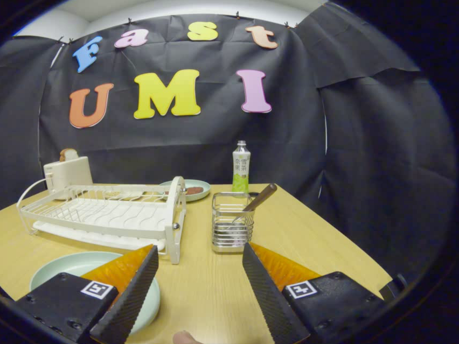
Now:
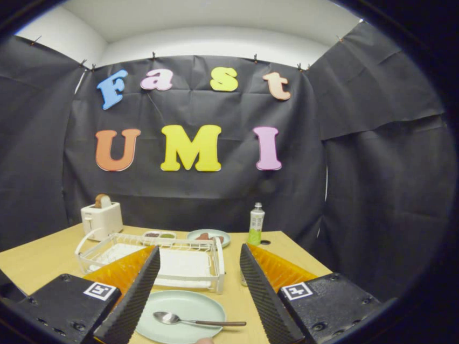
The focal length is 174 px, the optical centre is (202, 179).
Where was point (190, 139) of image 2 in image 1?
[165, 84]
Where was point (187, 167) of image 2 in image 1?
[163, 113]
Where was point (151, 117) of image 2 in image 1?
[124, 70]
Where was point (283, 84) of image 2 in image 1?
[269, 36]
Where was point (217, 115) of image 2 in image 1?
[195, 61]
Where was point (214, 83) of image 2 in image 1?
[192, 34]
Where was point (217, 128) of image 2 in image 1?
[195, 72]
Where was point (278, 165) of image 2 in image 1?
[267, 108]
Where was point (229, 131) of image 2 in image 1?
[209, 74]
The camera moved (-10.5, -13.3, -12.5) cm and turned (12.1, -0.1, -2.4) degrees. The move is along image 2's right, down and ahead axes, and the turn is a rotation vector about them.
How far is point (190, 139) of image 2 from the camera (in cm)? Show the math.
In image 1: (165, 84)
Lens distortion: too large to triangulate
Depth by eye ≈ 100.4 cm
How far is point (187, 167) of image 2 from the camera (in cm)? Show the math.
In image 1: (163, 113)
Lens distortion: too large to triangulate
Depth by eye ≈ 99.6 cm
